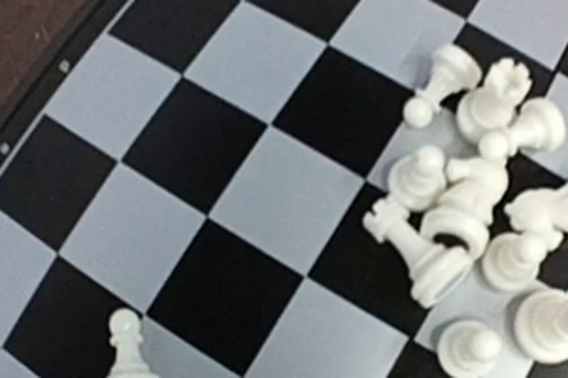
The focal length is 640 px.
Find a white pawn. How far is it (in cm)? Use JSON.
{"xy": [455, 72], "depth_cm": 17.3}
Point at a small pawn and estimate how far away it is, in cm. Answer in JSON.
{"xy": [417, 176], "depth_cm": 16.8}
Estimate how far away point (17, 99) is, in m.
0.17
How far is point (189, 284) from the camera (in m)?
0.16
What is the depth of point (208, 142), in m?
0.17
